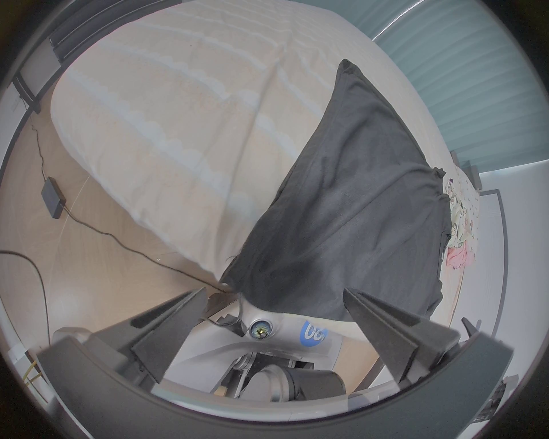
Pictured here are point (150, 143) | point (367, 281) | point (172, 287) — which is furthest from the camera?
point (172, 287)

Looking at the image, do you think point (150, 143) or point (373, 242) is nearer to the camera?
point (150, 143)

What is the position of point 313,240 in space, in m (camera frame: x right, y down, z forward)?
(0.035, 0.019, 0.130)

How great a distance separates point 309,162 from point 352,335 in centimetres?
25.5

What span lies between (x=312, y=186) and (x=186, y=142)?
0.117m

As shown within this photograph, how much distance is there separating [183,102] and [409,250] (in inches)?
14.64

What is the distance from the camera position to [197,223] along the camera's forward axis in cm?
10.8

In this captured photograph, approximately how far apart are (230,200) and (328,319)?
0.527ft

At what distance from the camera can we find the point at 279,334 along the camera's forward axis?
11.17 inches

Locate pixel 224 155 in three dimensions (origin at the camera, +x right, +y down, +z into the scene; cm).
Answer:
(-4.1, -5.2, 11.2)

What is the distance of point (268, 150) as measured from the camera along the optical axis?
0.416 feet

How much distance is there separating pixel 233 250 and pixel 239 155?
0.258 ft

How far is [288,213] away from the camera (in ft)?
0.398

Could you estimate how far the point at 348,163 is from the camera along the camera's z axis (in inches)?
6.14

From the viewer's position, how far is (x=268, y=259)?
0.382 ft

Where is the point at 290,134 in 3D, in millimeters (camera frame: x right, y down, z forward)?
(16, -86, 137)

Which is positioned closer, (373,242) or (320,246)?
(320,246)

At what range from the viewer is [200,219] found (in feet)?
0.355

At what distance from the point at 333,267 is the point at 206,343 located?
329 millimetres

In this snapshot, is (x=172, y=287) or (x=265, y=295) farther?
(x=172, y=287)

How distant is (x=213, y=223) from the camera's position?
0.110 metres

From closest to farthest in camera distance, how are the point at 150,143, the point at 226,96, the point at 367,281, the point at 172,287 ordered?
the point at 150,143 → the point at 226,96 → the point at 367,281 → the point at 172,287

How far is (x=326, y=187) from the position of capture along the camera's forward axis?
0.140 meters
